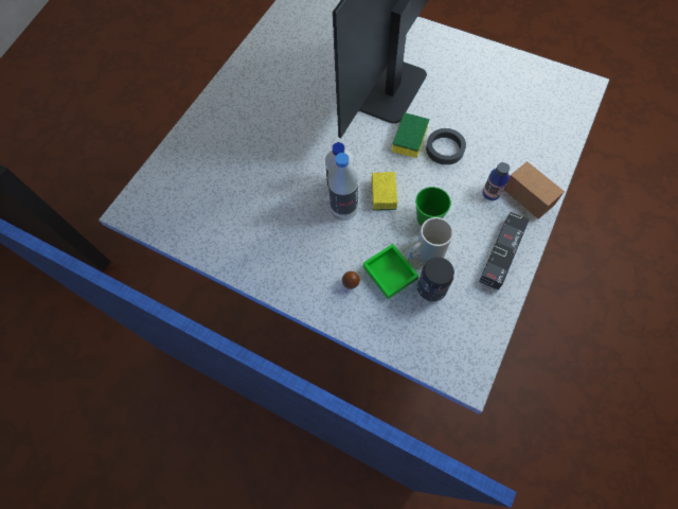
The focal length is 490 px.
Of the two, point <196, 86> and the tray seen at <390, 270>, the one nearest the camera is the tray seen at <390, 270>.
The actual distance between point <196, 86> and the mug seen at <434, 234> is close to 172 cm.
By my estimate, the mug seen at <434, 234> is 119 cm from the camera.
The distance between the lens and the cup seen at <431, 204> is 123 cm.
The range from the camera to point <370, 264> is 118 cm.
Point <572, 192> is at a depth of 210 cm.
The real-world distance between the tray seen at <390, 270> and the bottle seen at <496, 181> is approximately 33 cm.
The camera's distance to point <423, 261> comes out to 119 cm.
